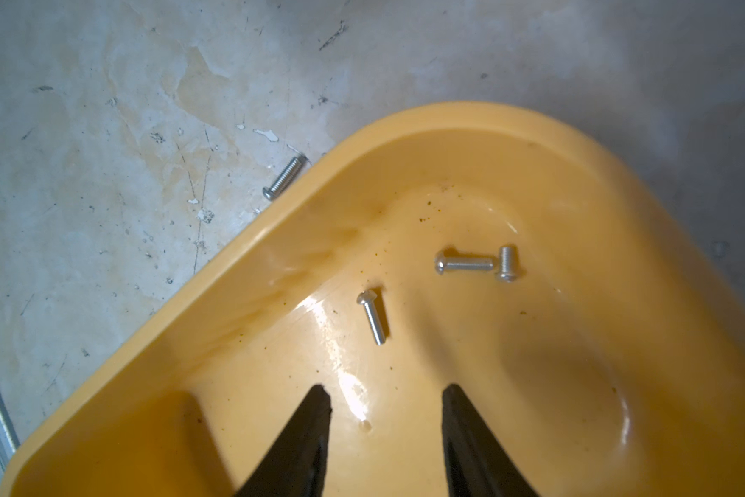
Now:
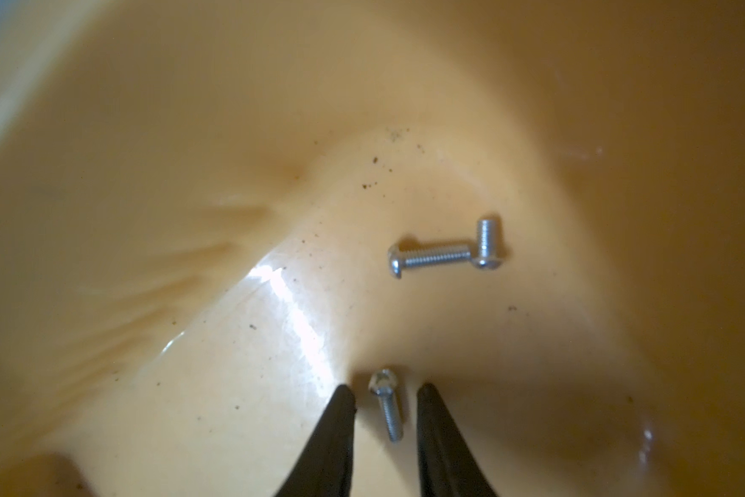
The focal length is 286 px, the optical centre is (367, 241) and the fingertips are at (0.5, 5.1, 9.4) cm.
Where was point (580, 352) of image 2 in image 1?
[574, 348]
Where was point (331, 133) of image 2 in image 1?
[406, 187]
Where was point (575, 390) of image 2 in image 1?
[571, 377]
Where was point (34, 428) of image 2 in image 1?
[179, 377]
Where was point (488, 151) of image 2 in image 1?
[507, 203]
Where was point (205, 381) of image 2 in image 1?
[297, 349]
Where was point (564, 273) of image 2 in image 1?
[564, 290]
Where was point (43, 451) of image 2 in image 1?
[182, 388]
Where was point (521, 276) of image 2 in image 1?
[531, 288]
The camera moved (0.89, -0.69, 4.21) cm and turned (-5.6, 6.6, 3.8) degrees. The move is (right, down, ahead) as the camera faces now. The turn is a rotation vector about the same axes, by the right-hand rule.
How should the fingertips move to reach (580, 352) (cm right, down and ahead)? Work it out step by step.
Same point in image 1: (574, 348)
Lens distortion: small
With the camera's turn undone = (574, 348) rotated by (5.6, -6.6, -3.8) degrees = (528, 299)
Shift in y = 299 - 352 = -53 px
Pixels from centre = 299 - 241 = 58 px
Depth = (focal length * move down - pixels from centre * move ahead) / shift = (286 * (-0.69) - 58 * 4.21) / (-53) = (-197.34 - 244.18) / (-53) = -441.52 / (-53) = 8.3 cm
Right of the camera: about 6.2 cm
Down from the camera: about 3.0 cm
Offset = (right, down, depth) - fingertips = (6.2, 3.0, 8.3) - (0.5, 5.1, 9.4) = (5.7, -2.1, -1.1) cm
Would the fingertips close on that exact spot? no
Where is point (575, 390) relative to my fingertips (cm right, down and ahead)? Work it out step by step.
Same point in image 1: (571, 377)
Lens distortion: small
With the camera's turn undone = (571, 377) rotated by (5.6, -6.6, -3.8) degrees = (525, 325)
Shift in y = 325 - 390 = -65 px
Pixels from centre = 325 - 241 = 84 px
Depth = (focal length * move down - pixels from centre * move ahead) / shift = (286 * (-0.69) - 84 * 4.21) / (-65) = (-197.34 - 353.64) / (-65) = -550.98 / (-65) = 8.5 cm
Right of the camera: about 6.2 cm
Down from the camera: about 4.1 cm
Offset = (right, down, depth) - fingertips = (6.2, 4.1, 8.5) - (0.5, 5.1, 9.4) = (5.7, -1.0, -0.9) cm
Would the fingertips close on that exact spot? no
